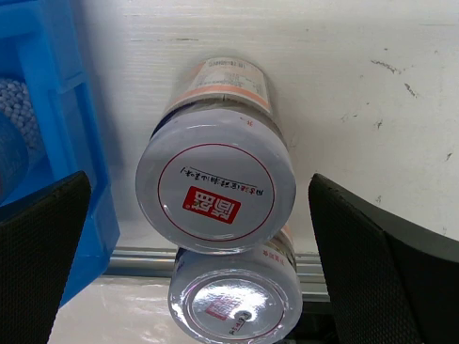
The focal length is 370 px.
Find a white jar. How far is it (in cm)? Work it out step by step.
Location: (216, 179)
Endpoints: (136, 180), (282, 139)
Apparent size = √((282 - 136)² + (180 - 139)²) = 152 px
Actual size ≈ 5.7 cm
Depth = focal length × actual size / apparent size = 370 × 5.7 / 152 = 13.9 cm
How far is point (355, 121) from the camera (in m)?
0.22
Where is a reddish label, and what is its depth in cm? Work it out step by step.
Location: (201, 201)
Endpoints: (186, 196), (236, 214)
Apparent size = √((236 - 186)² + (214 - 196)²) = 53 px
Actual size ≈ 2.0 cm
Depth = focal length × actual size / apparent size = 370 × 2.0 / 53 = 14.0 cm
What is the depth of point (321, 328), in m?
0.30
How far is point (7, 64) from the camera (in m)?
0.22
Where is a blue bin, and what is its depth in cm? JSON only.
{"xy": [22, 40], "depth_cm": 15.5}
